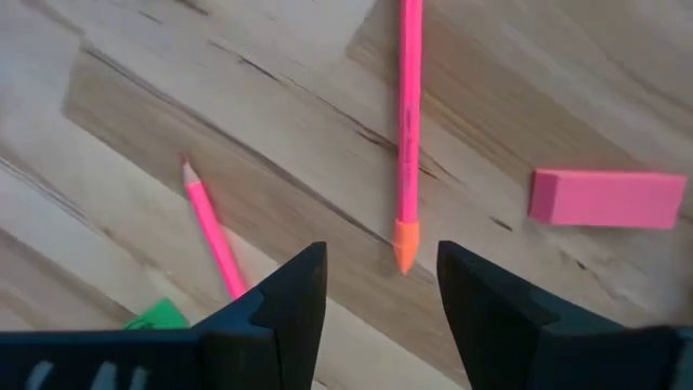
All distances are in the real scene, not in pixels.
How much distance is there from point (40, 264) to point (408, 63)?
237mm

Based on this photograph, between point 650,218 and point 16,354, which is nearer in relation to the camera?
point 16,354

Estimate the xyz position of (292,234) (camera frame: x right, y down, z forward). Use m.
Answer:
(-0.029, 0.019, 0.170)

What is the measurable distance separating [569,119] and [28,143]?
0.253 meters

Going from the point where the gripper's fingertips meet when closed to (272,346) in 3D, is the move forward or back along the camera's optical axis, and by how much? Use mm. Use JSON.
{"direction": "back", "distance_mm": 54}

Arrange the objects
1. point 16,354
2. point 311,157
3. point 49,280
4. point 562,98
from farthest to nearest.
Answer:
point 49,280 → point 311,157 → point 562,98 → point 16,354

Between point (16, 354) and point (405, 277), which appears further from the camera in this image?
point (405, 277)

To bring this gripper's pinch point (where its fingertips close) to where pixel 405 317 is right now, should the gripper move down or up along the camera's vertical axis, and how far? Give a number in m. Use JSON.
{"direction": "down", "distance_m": 0.042}

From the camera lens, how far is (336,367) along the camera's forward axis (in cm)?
19.3

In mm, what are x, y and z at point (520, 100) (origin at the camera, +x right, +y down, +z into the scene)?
(64, -37, 134)

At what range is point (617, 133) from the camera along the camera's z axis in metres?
0.132

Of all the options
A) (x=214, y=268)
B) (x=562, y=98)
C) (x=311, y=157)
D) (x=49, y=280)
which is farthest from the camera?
(x=49, y=280)

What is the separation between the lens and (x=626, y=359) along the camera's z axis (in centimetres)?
4.2

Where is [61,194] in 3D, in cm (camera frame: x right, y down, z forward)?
(-15.6, -0.1, 18.6)

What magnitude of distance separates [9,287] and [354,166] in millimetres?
234

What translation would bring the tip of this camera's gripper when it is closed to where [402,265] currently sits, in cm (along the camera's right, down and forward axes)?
(1.2, 1.4, 5.4)

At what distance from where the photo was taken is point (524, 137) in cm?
13.8

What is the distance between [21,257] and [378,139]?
22.4 cm

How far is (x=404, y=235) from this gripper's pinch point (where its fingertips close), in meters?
0.050

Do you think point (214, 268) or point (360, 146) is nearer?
point (360, 146)

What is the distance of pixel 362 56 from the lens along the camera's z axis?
5.45 inches

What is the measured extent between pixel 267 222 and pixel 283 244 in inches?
0.52

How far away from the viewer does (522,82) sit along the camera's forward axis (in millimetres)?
132

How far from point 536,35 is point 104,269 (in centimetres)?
24.3

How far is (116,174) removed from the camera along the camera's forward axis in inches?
6.92

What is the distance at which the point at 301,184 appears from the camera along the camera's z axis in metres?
0.161

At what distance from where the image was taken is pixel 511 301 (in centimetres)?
6.8
